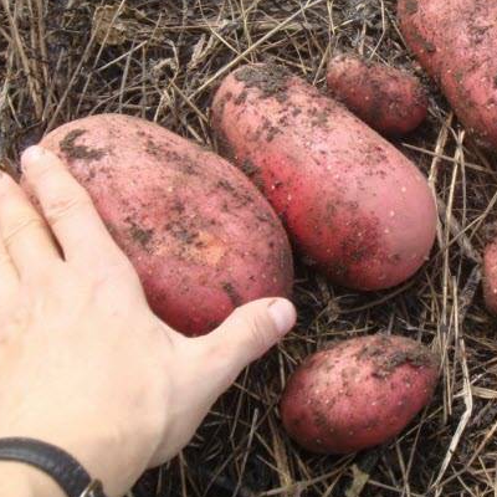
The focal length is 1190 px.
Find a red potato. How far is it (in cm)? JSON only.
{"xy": [178, 219], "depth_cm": 56.0}
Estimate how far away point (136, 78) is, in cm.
66.4
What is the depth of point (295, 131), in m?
0.608
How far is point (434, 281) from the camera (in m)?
0.649
